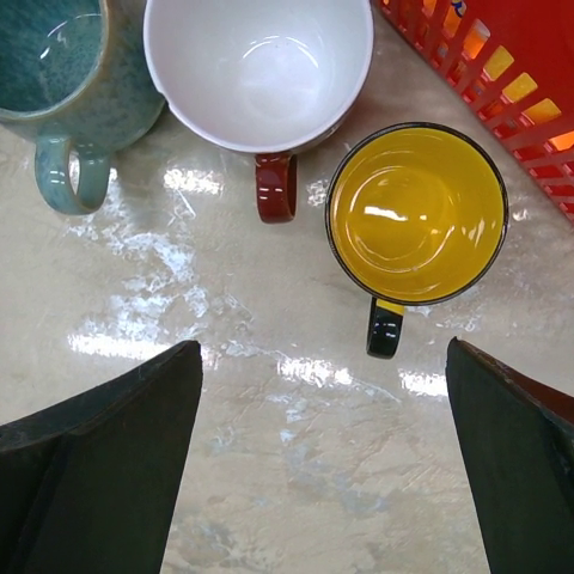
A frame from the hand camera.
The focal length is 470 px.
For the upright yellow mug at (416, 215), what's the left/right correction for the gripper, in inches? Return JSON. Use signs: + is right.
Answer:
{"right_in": 2.3}
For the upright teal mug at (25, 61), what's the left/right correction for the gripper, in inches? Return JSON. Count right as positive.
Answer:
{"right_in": -7.3}
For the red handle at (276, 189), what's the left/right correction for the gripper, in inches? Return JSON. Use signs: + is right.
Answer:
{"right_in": -1.0}
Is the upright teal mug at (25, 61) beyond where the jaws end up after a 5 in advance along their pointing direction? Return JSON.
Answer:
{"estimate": true}
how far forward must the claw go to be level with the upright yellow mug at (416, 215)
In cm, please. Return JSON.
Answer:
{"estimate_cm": 15.0}
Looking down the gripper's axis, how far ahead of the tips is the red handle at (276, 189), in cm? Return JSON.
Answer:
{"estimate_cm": 11.4}
